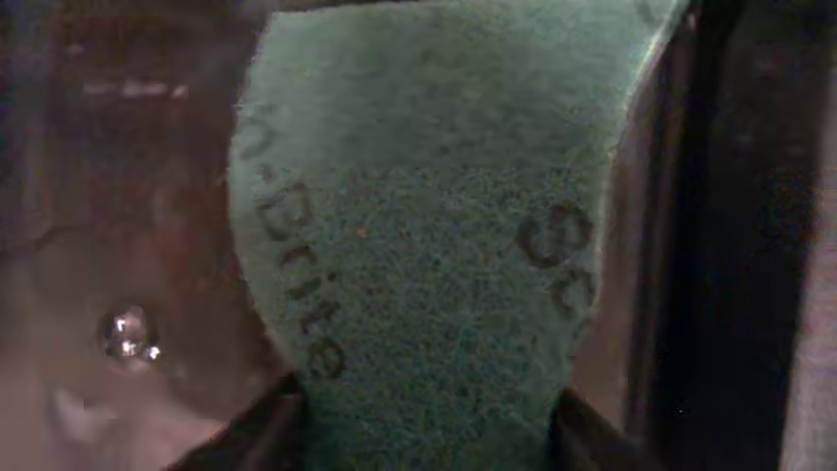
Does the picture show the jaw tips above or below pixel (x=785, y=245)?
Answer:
below
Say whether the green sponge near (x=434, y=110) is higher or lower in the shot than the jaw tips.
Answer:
higher
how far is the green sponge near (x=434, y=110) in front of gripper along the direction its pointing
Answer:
10 mm
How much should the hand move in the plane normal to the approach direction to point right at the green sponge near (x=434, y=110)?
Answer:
right by 3 mm and up by 59 mm
